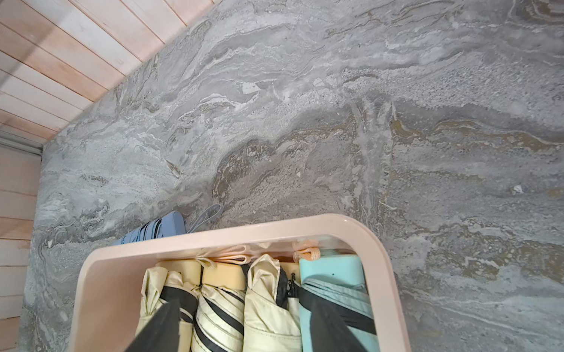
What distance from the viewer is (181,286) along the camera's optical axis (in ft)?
0.831

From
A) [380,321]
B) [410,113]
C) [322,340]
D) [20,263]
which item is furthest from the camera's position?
[20,263]

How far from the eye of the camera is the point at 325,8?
381mm

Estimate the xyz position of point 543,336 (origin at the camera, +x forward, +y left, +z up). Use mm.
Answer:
(227, -199, -116)

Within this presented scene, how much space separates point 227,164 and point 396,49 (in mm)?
262

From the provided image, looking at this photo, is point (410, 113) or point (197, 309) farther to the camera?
point (410, 113)

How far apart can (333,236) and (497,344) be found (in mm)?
187

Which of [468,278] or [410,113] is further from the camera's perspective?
[410,113]

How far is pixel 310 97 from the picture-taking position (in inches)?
13.97

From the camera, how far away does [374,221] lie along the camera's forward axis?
0.290 m

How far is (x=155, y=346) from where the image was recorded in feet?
0.221

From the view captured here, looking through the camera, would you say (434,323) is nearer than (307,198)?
Yes

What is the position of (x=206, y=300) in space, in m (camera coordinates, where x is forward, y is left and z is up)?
(0.257, 0.081, -0.122)

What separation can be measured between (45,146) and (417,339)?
3.221ft

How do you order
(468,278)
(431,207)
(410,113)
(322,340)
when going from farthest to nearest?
(410,113)
(431,207)
(468,278)
(322,340)

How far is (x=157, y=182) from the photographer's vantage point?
1.436 ft

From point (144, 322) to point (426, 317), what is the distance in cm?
26.7

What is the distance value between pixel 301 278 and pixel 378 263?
10.9cm

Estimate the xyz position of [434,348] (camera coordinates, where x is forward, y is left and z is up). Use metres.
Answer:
(0.247, -0.133, -0.143)

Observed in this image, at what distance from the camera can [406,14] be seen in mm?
331

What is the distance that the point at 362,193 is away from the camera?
0.301 metres

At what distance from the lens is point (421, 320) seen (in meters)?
0.255

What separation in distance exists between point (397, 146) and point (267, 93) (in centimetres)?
19.3
